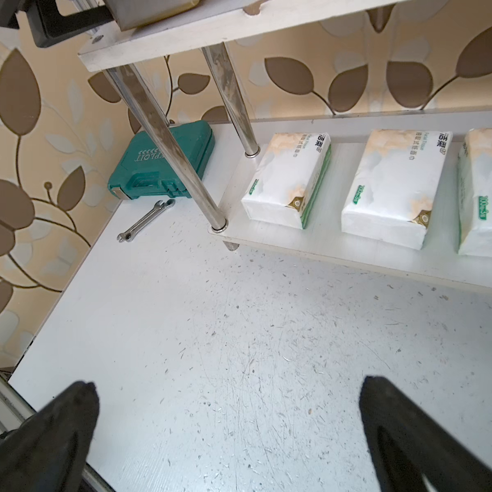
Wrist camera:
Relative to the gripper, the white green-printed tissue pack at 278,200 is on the right.
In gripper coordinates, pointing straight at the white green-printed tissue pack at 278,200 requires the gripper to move down.
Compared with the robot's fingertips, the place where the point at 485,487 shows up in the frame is lower.
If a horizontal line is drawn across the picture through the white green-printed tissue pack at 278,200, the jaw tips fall below it.
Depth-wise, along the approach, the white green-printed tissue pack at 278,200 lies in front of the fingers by 29.2 centimetres.
